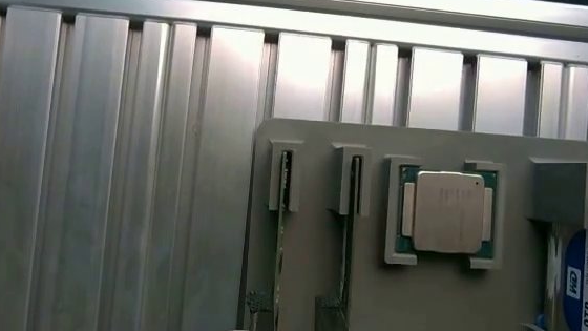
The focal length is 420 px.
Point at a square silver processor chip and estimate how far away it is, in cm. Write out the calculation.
Position in the image: (448, 198)
Opposite edges: (446, 253), (450, 173)
Span in the image = √((450 - 446)² + (253 - 173)²) = 80 px
Actual span ≈ 4.3 cm
Depth = focal length · actual span / span in the image = 420 · 4.3 / 80 = 22.6 cm
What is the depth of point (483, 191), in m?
0.222
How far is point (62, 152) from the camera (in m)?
0.236
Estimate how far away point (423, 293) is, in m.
0.231
